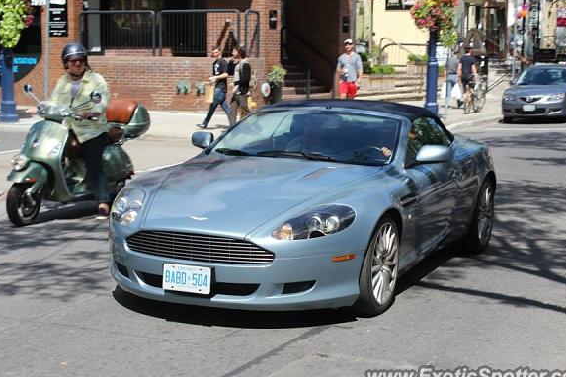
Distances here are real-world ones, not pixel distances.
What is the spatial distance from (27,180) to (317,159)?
3.81 metres

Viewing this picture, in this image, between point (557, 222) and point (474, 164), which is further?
point (557, 222)

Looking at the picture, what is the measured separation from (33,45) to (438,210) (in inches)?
809

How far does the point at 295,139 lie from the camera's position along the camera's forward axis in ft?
24.6

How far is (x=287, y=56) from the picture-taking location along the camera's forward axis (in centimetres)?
2899

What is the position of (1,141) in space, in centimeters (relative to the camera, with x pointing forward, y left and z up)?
(1805, 542, 90)

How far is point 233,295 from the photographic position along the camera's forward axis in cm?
600

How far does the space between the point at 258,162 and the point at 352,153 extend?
738 millimetres

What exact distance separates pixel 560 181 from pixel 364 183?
303 inches

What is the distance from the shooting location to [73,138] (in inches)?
394

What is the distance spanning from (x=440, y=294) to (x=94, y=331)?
267cm

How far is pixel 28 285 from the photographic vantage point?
24.6 ft

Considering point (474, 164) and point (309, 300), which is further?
point (474, 164)

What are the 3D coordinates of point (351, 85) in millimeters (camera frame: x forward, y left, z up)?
(21425, -1560, 2362)

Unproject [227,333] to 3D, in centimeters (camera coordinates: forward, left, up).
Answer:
(611, 36, -94)

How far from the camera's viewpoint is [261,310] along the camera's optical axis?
19.8ft

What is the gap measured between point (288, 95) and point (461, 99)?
530cm

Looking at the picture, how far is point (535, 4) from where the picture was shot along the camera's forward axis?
2296 inches

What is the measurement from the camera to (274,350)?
5738mm

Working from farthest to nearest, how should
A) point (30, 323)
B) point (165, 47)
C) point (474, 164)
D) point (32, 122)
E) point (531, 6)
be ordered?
point (531, 6), point (165, 47), point (32, 122), point (474, 164), point (30, 323)

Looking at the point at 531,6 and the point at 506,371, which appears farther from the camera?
the point at 531,6

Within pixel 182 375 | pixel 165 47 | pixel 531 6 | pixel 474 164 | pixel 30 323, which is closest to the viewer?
pixel 182 375

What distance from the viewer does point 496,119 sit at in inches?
1013
